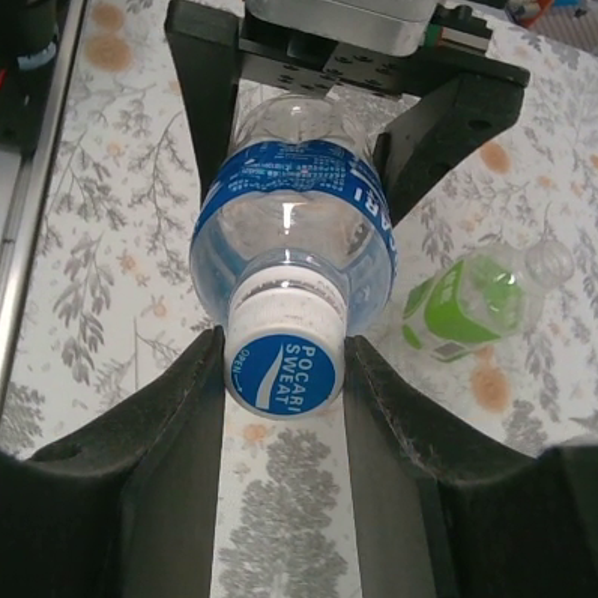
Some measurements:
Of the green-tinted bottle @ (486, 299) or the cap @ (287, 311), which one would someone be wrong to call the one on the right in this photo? The cap.
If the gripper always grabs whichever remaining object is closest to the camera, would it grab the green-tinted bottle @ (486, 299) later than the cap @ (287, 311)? Yes.
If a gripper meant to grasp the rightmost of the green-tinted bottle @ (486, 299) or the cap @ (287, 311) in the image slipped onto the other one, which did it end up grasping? The cap.
